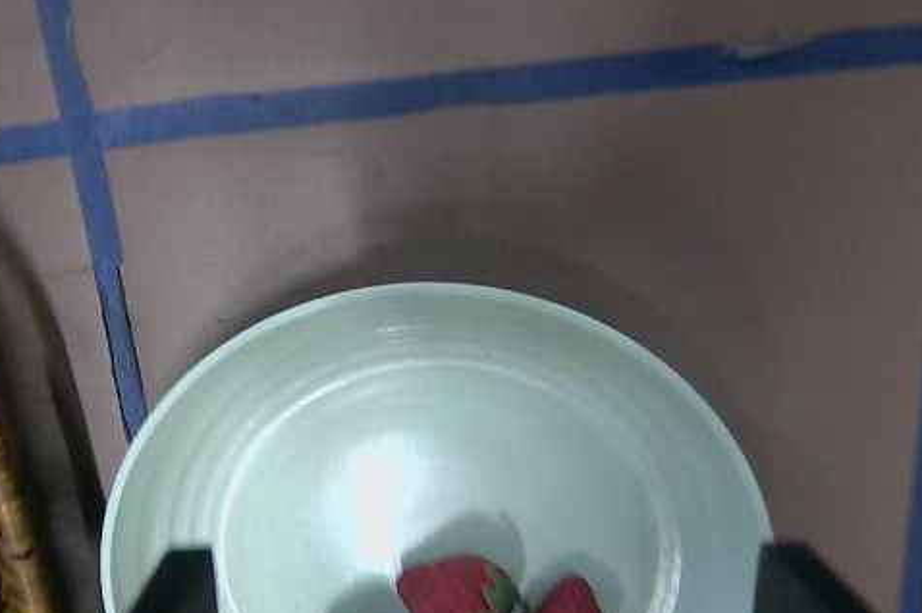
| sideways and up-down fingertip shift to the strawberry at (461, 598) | 0.1 cm left, 5.4 cm down. |
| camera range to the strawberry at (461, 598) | 26.7 cm. |
